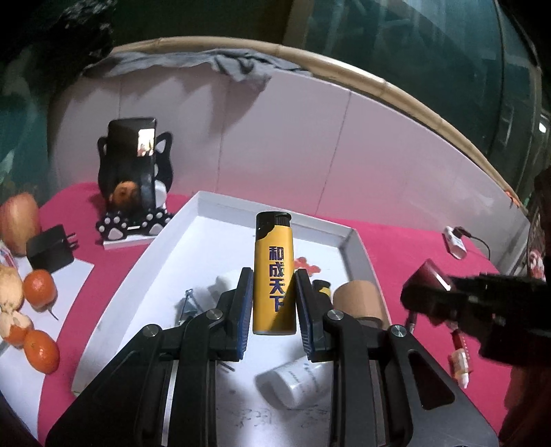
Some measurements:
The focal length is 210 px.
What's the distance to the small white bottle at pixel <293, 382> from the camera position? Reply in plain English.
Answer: About 12.2 cm from the camera.
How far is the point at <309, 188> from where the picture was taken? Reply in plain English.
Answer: 38.7 cm or so.
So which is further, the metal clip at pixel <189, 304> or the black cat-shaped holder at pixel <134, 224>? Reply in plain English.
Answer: The black cat-shaped holder is farther.
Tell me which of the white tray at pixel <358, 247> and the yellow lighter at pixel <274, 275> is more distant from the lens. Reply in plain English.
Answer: The white tray is further away.
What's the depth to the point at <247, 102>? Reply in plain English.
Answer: Roughly 29.2 cm.
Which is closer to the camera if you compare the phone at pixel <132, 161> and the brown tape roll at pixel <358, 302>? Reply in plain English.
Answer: The closer one is the brown tape roll.
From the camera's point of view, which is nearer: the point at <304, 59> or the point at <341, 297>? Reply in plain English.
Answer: Pretty sure it's the point at <341, 297>.
